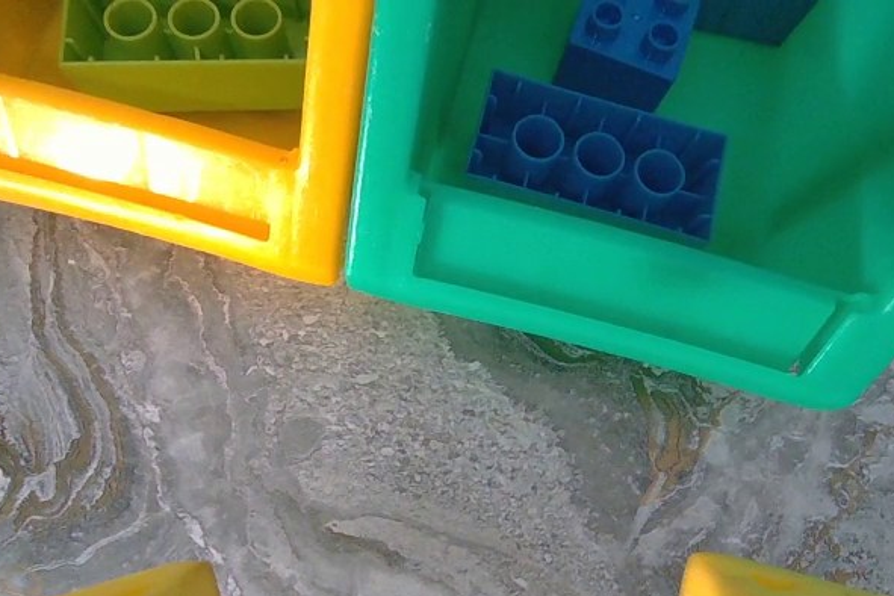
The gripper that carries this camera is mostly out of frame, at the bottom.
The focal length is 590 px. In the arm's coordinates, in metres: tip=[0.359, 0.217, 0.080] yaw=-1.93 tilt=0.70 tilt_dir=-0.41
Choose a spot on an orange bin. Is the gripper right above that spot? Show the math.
Orange bin: at (250, 188)
Going straight down, the gripper lands at: (442, 561)
Error right in the image ≈ -0.040 m
Error up in the image ≈ 0.079 m
Image right, in the arm's axes = (cos(yaw), sin(yaw)) = (cos(-1.93), sin(-1.93)) = (-0.352, -0.936)
Image up, in the arm's axes = (-sin(yaw), cos(yaw)) = (0.936, -0.352)
Move = error right × image right + error up × image up = -0.040 × (-0.352, -0.936) + 0.079 × (0.936, -0.352) = (0.088, 0.010) m
New position = tip + move = (0.359, 0.217) + (0.088, 0.010) = (0.447, 0.227) m
Distance to move = √(0.088² + 0.010²) = 0.089 m
Lined up (within 0.02 m)? 0.089 ≥ 0.02, so no
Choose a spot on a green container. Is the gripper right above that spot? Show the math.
Green container: at (803, 295)
Going straight down, the gripper lands at: (442, 561)
Error right in the image ≈ 0.076 m
Error up in the image ≈ 0.054 m
Image right, in the arm's axes = (cos(yaw), sin(yaw)) = (cos(-1.93), sin(-1.93)) = (-0.352, -0.936)
Image up, in the arm's axes = (-sin(yaw), cos(yaw)) = (0.936, -0.352)
Move = error right × image right + error up × image up = 0.076 × (-0.352, -0.936) + 0.054 × (0.936, -0.352) = (0.024, -0.090) m
New position = tip + move = (0.359, 0.217) + (0.024, -0.090) = (0.383, 0.127) m
Distance to move = √(0.024² + (-0.090)²) = 0.093 m
Lined up (within 0.02 m)? 0.093 ≥ 0.02, so no
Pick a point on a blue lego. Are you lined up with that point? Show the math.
Blue lego: at (610, 158)
Going straight down, the gripper lands at: (442, 561)
Error right in the image ≈ 0.045 m
Error up in the image ≈ 0.099 m
Image right, in the arm's axes = (cos(yaw), sin(yaw)) = (cos(-1.93), sin(-1.93)) = (-0.352, -0.936)
Image up, in the arm's axes = (-sin(yaw), cos(yaw)) = (0.936, -0.352)
Move = error right × image right + error up × image up = 0.045 × (-0.352, -0.936) + 0.099 × (0.936, -0.352) = (0.077, -0.077) m
New position = tip + move = (0.359, 0.217) + (0.077, -0.077) = (0.436, 0.140) m
Distance to move = √(0.077² + (-0.077)²) = 0.109 m
Lined up (within 0.02 m)? 0.109 ≥ 0.02, so no
